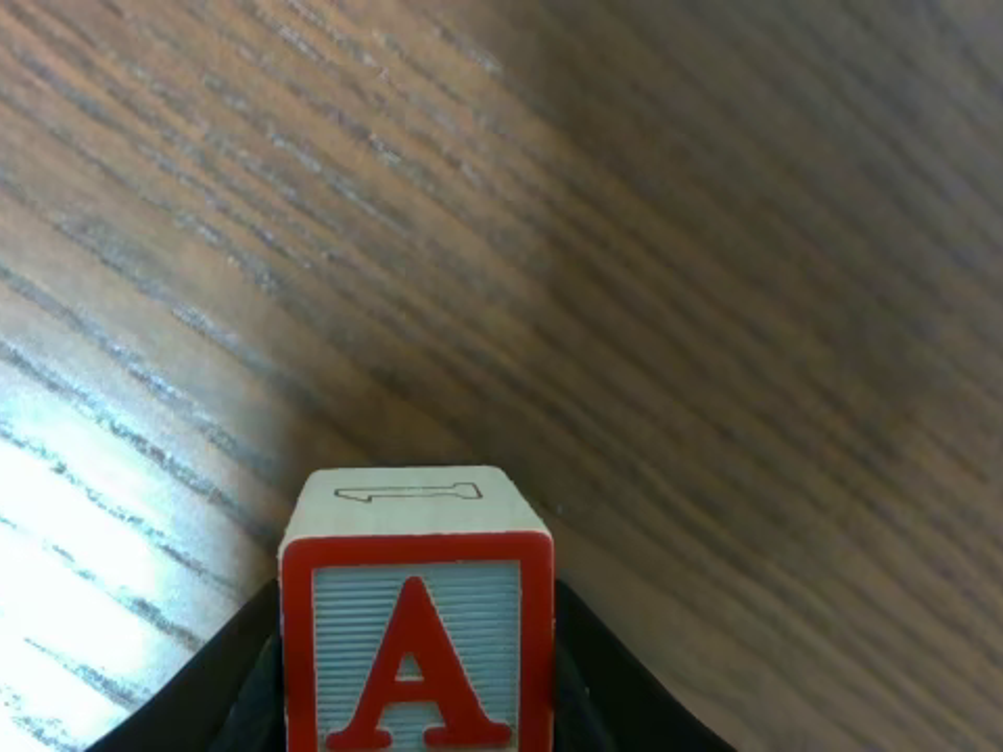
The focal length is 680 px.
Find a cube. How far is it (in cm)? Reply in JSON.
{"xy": [416, 546], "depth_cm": 7.3}
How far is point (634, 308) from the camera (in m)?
0.106
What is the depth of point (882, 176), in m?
0.109
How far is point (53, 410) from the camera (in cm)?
9.6
